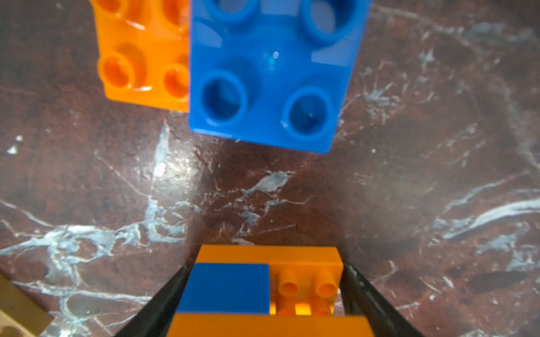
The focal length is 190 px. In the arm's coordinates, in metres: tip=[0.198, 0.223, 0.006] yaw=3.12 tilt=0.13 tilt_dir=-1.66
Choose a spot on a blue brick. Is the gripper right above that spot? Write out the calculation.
Blue brick: at (225, 288)
Spot straight below the gripper: (266, 273)
Gap right in the image ≈ -0.014 m
Gap up in the image ≈ 0.017 m (as if seen from straight overhead; perspective puts the point's pixel below the landing spot)
Image right, in the arm's axes = (cos(yaw), sin(yaw)) = (cos(3.12), sin(3.12)) = (-1.000, 0.022)
Image up, in the arm's axes = (-sin(yaw), cos(yaw)) = (-0.022, -1.000)
Move = gap right × image right + gap up × image up = -0.014 × (-1.000, 0.022) + 0.017 × (-0.022, -1.000) = (0.014, -0.017) m
Target = tip + move = (0.198, 0.223) + (0.014, -0.017) = (0.212, 0.206) m
Distance to move = √(0.014² + (-0.017)²) = 0.022 m
Lined up (within 0.02 m)? 0.022 ≥ 0.02, so no
